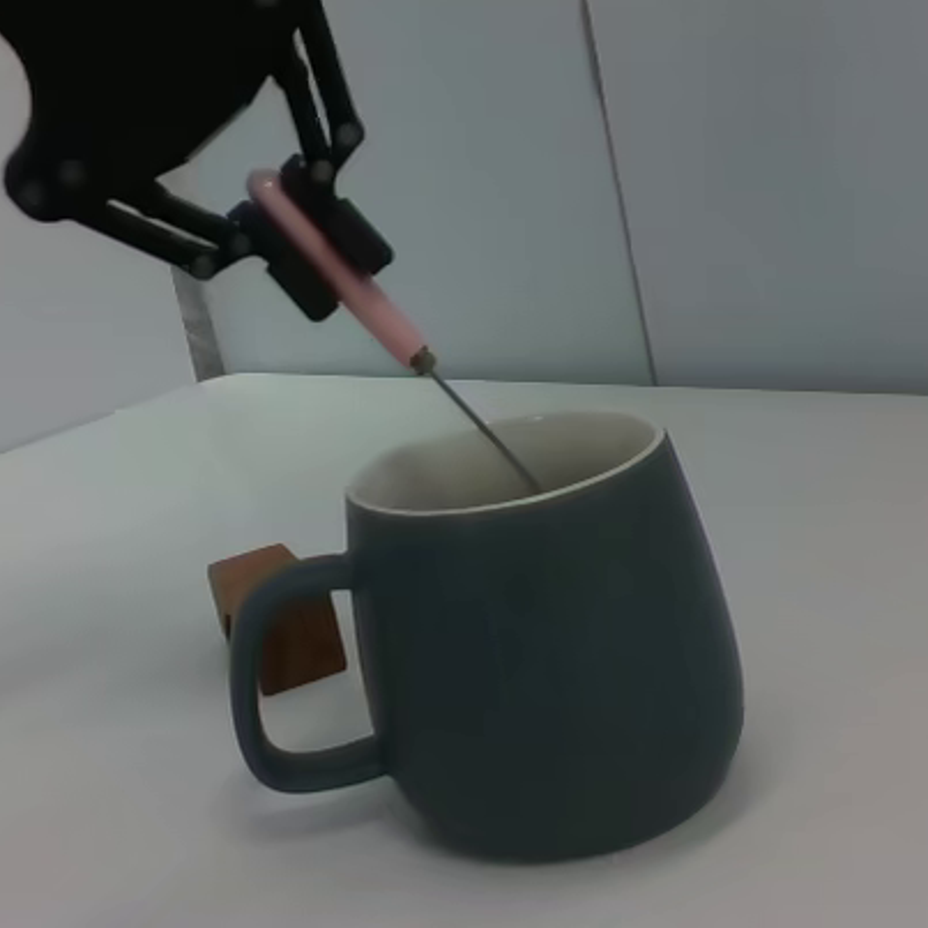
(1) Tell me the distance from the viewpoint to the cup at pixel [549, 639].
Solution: 12.2 in.
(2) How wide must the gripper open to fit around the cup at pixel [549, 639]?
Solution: 4.8 in.
